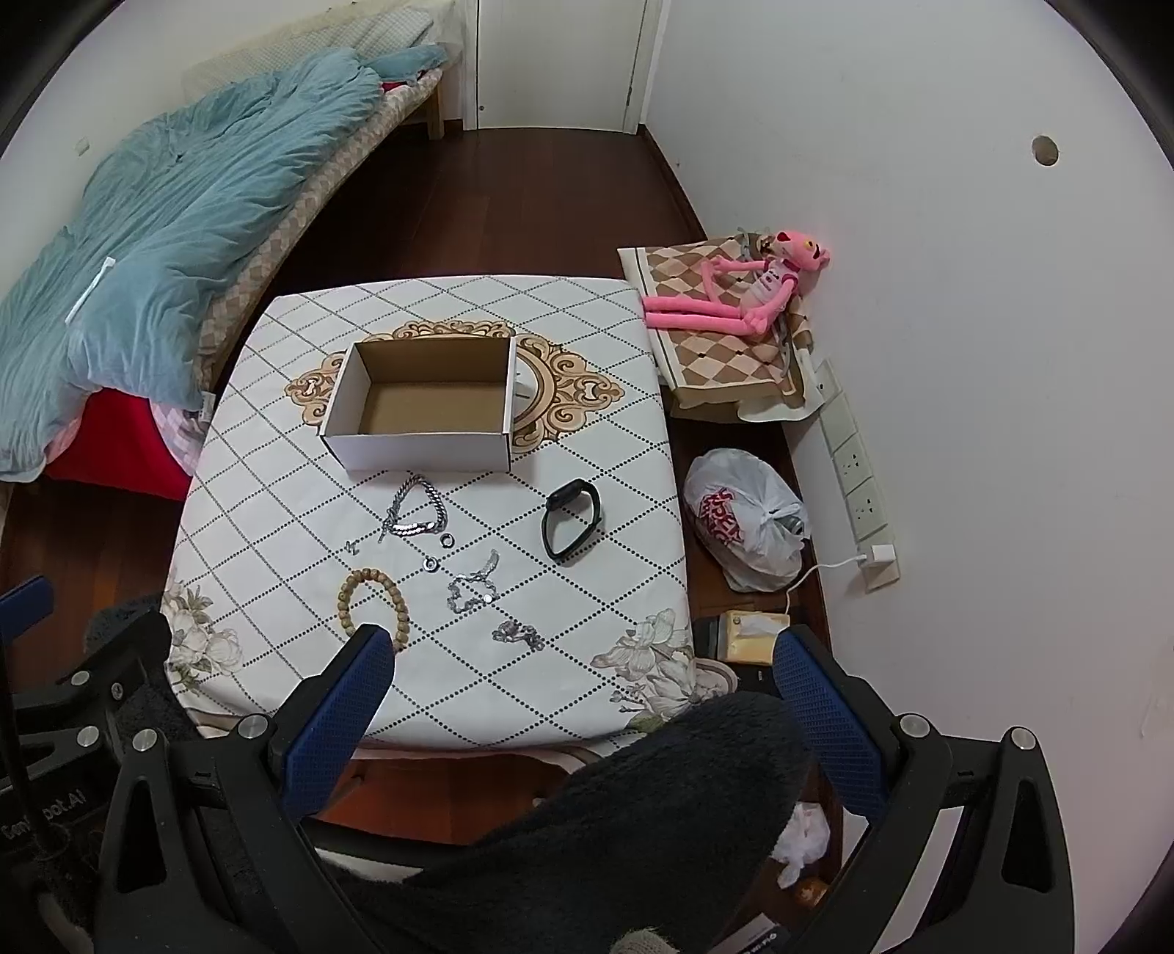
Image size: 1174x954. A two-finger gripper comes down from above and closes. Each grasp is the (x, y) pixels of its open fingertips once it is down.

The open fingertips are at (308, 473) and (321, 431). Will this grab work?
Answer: No

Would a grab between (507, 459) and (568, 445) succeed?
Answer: No

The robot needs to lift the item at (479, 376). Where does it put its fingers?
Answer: [[396, 476], [405, 431]]

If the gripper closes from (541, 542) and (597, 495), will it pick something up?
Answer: No

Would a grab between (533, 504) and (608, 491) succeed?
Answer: Yes

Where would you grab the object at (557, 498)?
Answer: [[550, 487], [606, 542]]

